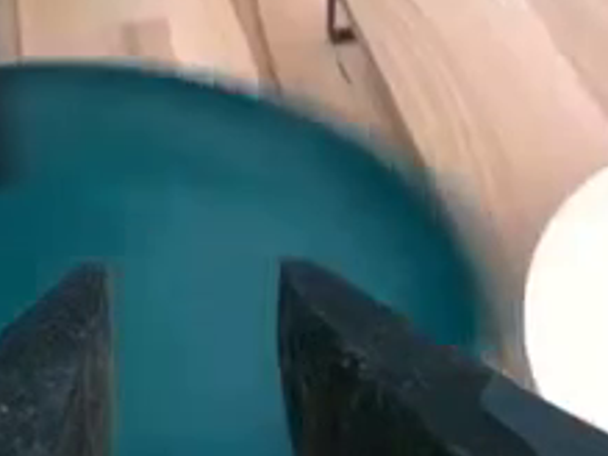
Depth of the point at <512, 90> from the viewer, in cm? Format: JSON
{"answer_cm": 44}

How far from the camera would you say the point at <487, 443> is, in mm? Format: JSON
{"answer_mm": 70}

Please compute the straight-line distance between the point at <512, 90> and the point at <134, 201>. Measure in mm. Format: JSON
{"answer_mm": 228}

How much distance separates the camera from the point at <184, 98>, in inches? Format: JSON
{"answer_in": 12}

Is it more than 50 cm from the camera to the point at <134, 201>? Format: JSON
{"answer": false}

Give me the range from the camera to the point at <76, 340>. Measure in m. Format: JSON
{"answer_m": 0.08}

